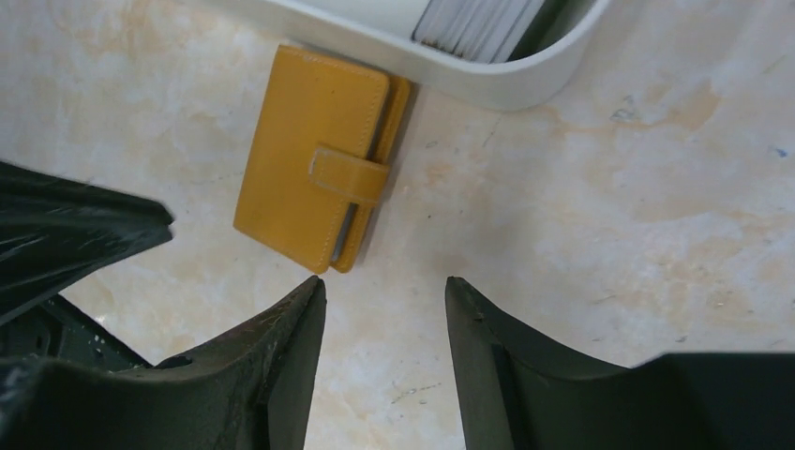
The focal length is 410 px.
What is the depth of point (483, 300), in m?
0.116
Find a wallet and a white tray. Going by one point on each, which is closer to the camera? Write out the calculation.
Wallet: pixel (335, 102), depth ~ 19.8 cm
White tray: pixel (515, 77), depth ~ 12.2 cm
Depths: 12.2 < 19.8
Closer to the camera: white tray
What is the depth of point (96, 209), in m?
0.131
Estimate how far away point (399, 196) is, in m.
0.214
